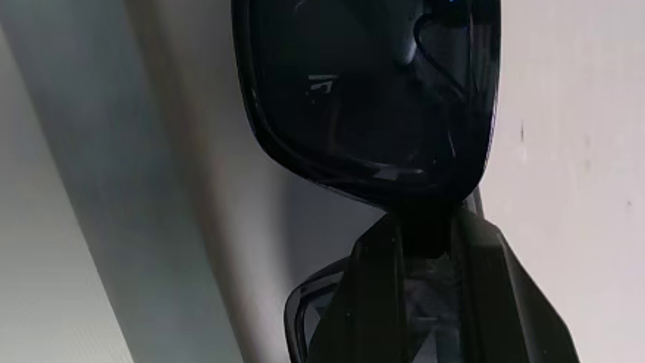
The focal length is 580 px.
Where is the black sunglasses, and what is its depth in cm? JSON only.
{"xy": [370, 41], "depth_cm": 11.5}
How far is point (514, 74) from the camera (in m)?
0.212
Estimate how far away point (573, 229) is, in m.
0.246
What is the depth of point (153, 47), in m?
0.141
